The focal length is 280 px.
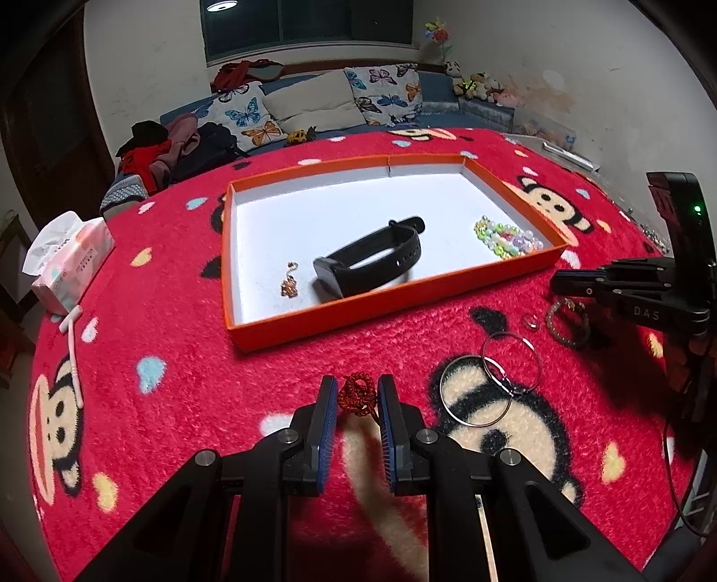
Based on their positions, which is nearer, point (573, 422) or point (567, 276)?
point (573, 422)

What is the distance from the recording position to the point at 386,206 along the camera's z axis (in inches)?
10.52

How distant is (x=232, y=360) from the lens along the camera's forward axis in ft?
0.554

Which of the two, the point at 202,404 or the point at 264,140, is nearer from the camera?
the point at 202,404

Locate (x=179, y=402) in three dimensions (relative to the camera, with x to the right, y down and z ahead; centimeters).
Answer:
(-12.0, 6.0, 14.9)

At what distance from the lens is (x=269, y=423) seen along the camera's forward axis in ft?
0.476

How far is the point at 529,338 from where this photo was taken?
17.9 cm

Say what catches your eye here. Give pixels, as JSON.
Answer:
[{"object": "small chain charm", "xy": [288, 281]}, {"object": "black watch band", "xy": [372, 264]}, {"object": "red braided cord", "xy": [357, 394]}]

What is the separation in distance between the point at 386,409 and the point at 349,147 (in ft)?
1.345

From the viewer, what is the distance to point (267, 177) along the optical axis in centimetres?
25.9

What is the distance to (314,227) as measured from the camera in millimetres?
245

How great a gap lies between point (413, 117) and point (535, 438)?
212.0 centimetres

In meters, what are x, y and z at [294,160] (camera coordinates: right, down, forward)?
(-0.093, -0.219, 0.350)

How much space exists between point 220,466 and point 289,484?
2.0 cm

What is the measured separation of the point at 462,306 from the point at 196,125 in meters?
1.597

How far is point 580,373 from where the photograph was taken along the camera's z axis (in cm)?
15.7

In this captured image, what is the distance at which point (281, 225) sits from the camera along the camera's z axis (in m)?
0.246

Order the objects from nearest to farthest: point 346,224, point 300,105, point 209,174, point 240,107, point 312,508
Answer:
point 312,508
point 346,224
point 209,174
point 240,107
point 300,105
